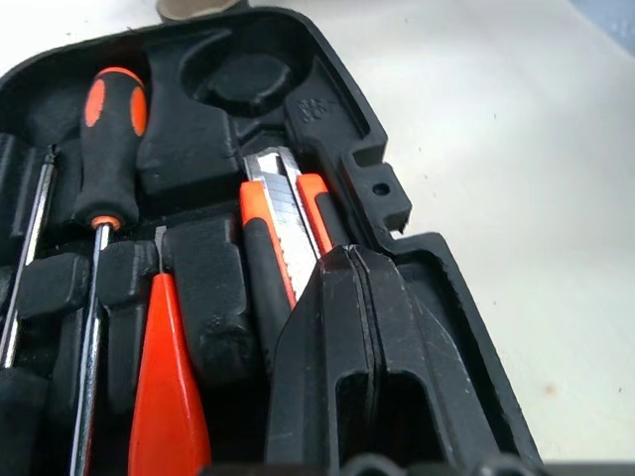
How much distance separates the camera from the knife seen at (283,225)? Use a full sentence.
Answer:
The knife seen at (283,225) sits 11.8 centimetres from the camera.
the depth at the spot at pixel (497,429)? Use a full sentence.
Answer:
Relative to the camera, the spot at pixel (497,429) sits at a depth of 7.7 centimetres.
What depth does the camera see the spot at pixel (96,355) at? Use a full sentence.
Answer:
In camera coordinates, the spot at pixel (96,355) has a depth of 10.4 centimetres.
